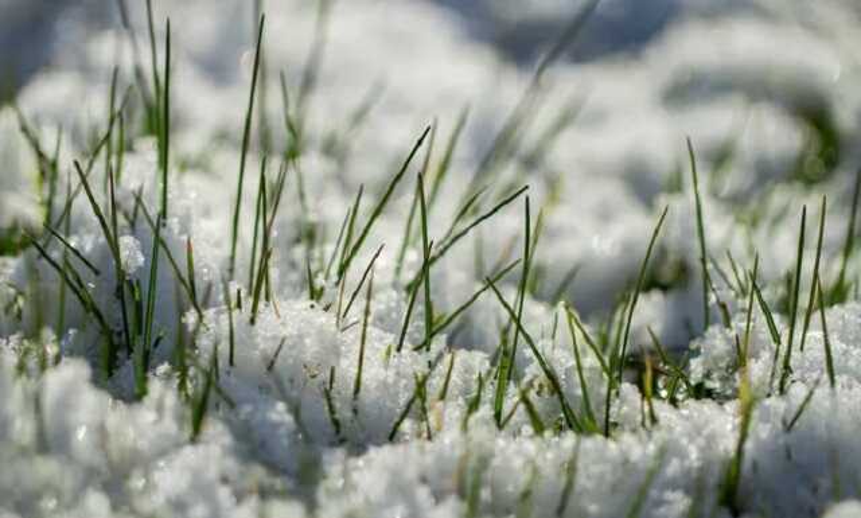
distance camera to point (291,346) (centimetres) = 34.6
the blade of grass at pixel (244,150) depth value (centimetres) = 37.7
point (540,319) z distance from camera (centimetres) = 41.0
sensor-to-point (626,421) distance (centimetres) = 34.6
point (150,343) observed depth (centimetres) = 35.2
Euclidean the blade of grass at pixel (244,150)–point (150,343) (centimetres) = 5.3
